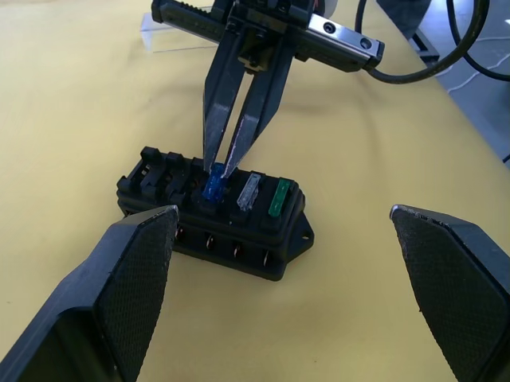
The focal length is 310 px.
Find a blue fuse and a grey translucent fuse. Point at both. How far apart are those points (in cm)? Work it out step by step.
Blue fuse: pixel (213, 181), depth: about 16.1 cm
Grey translucent fuse: pixel (249, 192), depth: about 15.9 cm
Gap in the image plane: about 2.0 cm
Depth gap = 16.1 - 15.9 = 0.2 cm
Total distance = sqrt(gap in the image plane^2 + depth gap^2) = sqrt(2.0^2 + 0.2^2) = 2.0 cm
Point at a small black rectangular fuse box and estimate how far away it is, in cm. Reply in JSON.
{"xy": [214, 215], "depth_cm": 15.8}
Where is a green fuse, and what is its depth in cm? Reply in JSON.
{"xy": [280, 200], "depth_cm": 15.6}
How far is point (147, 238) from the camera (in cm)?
7.7
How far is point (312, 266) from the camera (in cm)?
17.4
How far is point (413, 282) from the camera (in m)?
0.094
